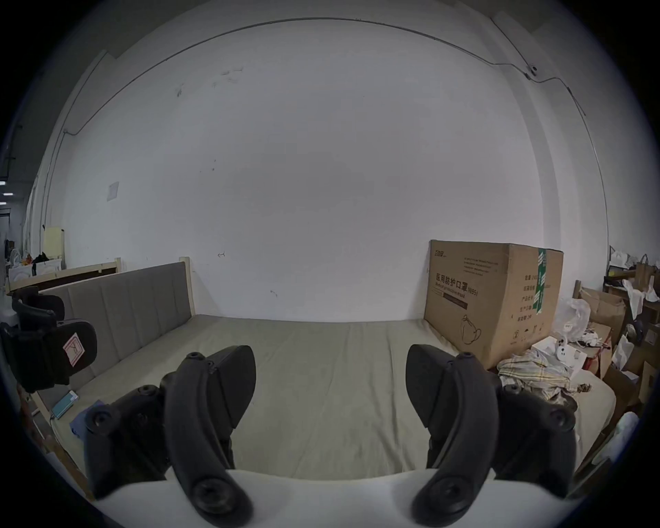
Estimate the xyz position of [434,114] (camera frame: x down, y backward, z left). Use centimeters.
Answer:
(-102.4, -94.9, -71.4)

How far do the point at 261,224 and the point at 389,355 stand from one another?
0.929 m

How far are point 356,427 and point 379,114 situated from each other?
1492 millimetres

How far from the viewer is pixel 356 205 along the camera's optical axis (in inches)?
40.92

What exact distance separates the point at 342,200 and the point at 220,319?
1.011 meters

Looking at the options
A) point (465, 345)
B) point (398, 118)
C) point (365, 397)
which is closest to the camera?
point (365, 397)

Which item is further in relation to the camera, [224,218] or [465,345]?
[224,218]

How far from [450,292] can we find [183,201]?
1.671m

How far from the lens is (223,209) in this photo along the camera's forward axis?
102.3cm

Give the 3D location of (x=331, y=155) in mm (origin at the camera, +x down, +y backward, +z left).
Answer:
(-616, -1000, -11)

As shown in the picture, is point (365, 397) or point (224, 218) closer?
point (365, 397)

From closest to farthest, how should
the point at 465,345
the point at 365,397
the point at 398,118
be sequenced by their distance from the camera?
1. the point at 365,397
2. the point at 465,345
3. the point at 398,118

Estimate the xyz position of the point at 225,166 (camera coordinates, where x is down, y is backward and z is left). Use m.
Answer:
(-0.599, -0.989, 0.637)

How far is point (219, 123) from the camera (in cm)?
94.6

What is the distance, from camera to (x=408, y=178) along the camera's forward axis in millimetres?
1020

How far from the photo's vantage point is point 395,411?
0.425 metres

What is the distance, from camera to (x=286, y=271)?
42.32 inches

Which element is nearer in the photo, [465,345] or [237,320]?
[465,345]

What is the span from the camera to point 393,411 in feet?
1.405

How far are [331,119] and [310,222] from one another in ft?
2.168

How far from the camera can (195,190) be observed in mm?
1000

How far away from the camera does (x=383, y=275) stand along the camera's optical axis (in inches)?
43.00

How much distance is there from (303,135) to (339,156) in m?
0.250
